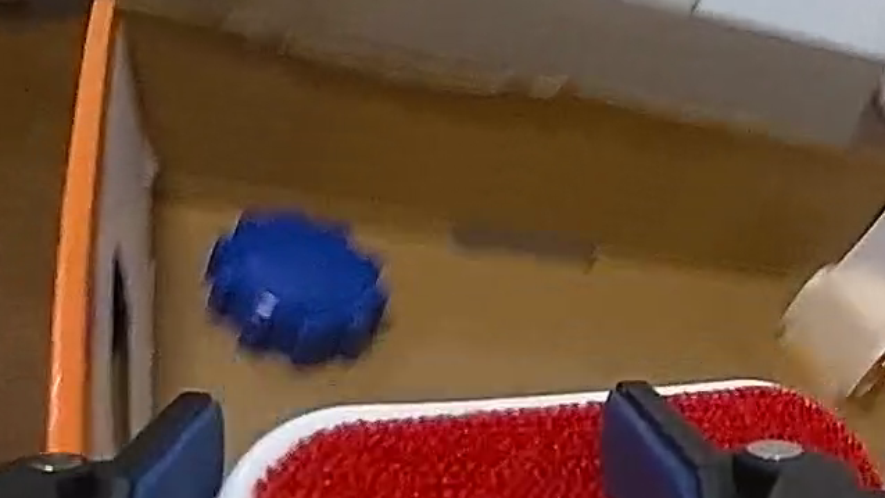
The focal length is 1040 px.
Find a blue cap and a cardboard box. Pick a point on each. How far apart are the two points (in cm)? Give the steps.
Blue cap: at (297, 286), depth ≈ 28.7 cm
Cardboard box: at (559, 236), depth ≈ 37.0 cm
Gap in the image plane ≈ 8.5 cm
Depth gap = 37.0 - 28.7 = 8.3 cm
Total distance = √(gap in the image plane² + depth gap²) = √(8.5² + 8.3²) = 11.9 cm
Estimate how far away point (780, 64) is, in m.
0.635
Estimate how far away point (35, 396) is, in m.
0.248
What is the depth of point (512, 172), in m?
0.349
